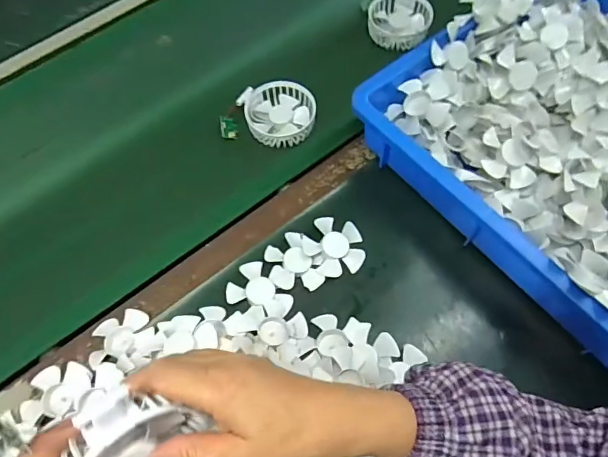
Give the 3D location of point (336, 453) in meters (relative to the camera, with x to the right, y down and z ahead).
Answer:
(0.018, 0.129, 0.243)

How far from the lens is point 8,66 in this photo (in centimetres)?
68.8

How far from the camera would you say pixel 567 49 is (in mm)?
559

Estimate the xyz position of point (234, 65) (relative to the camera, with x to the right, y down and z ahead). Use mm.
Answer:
(-105, -242, 695)

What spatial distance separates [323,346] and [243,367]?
0.670ft

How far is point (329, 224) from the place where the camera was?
1.692 feet

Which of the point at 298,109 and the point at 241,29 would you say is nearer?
the point at 298,109

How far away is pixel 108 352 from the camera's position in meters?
0.447

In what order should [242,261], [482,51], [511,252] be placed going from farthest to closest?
[482,51]
[242,261]
[511,252]

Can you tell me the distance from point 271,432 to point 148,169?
0.466 metres

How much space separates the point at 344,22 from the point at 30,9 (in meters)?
0.506

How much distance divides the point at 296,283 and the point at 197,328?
11.5cm

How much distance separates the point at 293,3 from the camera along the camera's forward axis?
0.746 m

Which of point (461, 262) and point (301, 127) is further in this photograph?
point (301, 127)

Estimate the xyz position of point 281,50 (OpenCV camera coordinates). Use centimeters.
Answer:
(-3.5, -26.8, 70.4)

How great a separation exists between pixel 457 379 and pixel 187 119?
1.687ft

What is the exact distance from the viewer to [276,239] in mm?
507

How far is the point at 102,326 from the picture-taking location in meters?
0.469

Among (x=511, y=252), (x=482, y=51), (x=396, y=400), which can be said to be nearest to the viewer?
(x=396, y=400)

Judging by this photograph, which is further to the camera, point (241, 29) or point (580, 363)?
point (241, 29)

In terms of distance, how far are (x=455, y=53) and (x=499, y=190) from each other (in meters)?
0.179

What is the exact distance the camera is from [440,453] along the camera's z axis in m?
0.264

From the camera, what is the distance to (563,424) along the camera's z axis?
0.287 meters
